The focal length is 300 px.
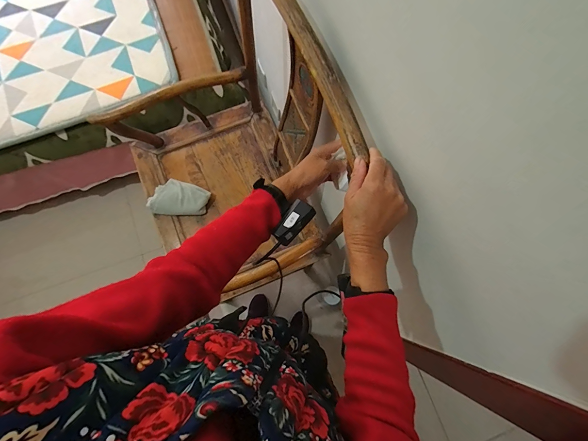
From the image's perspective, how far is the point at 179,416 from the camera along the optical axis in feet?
0.664

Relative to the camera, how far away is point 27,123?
3.355ft

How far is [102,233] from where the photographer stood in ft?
5.132

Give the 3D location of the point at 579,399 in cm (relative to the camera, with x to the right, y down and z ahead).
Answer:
(25.1, 15.7, 26.2)

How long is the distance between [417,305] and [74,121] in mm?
1239

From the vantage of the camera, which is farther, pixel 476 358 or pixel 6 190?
pixel 6 190

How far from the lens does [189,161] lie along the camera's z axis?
0.964m

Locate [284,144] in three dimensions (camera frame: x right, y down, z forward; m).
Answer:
(-0.025, -0.202, 0.799)

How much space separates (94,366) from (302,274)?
1176 millimetres

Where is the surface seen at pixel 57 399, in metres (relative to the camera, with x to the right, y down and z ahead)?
(-0.138, 0.105, 0.174)

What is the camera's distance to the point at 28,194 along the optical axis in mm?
1284

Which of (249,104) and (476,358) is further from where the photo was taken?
(249,104)

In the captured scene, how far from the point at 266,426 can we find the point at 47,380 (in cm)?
14.0

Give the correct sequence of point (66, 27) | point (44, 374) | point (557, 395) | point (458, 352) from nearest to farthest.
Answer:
1. point (44, 374)
2. point (557, 395)
3. point (458, 352)
4. point (66, 27)

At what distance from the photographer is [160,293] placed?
0.300m

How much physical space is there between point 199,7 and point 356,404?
1.390 m

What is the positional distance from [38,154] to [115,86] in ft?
1.256

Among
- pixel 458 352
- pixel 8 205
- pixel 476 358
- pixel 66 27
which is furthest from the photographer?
pixel 8 205

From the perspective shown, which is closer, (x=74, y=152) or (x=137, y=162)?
(x=137, y=162)

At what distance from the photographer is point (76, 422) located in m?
0.175

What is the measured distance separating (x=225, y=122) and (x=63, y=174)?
763 millimetres

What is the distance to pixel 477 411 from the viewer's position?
4.190 feet

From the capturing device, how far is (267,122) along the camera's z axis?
1002mm
